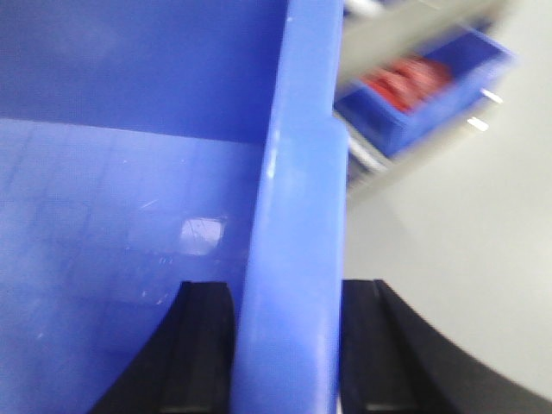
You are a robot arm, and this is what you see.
From the viewpoint of this photo, pixel [124, 302] is two hundred sixty-two millimetres away.
From the lens, pixel [325, 97] is about one hundred fifteen millimetres away.
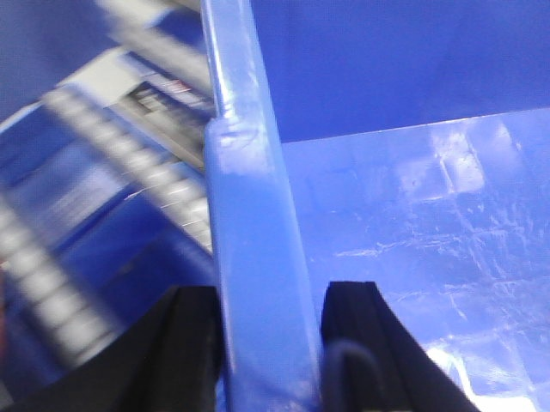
From the viewpoint of this photo, pixel [339, 397] is eighty millimetres away.
From the lens, pixel [220, 340] is about ninety-five millimetres away.
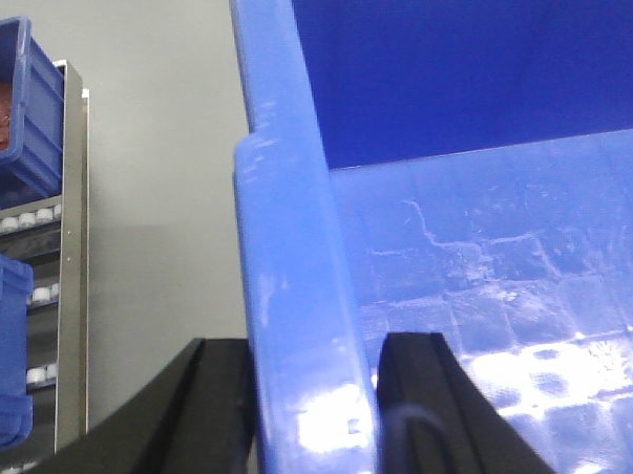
From the viewpoint of this photo, pixel [27, 410] is eight hundred eighty-nine millimetres away.
From the lens, pixel [417, 256] is about three hundred four millimetres away.
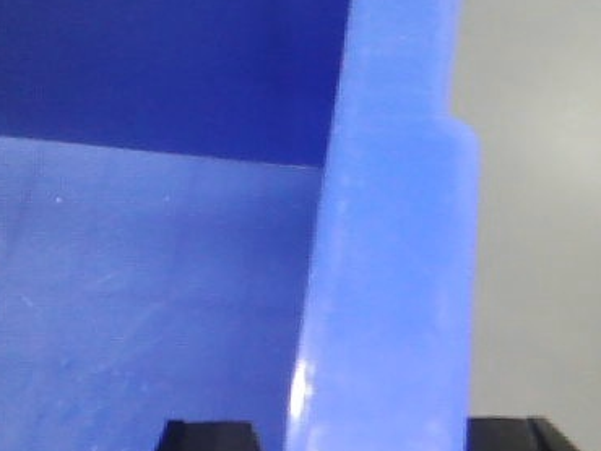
From the viewpoint of this photo, pixel [155, 433] is two hundred sixty-one millimetres away.
From the lens, pixel [371, 30] is about one hundred twenty millimetres away.
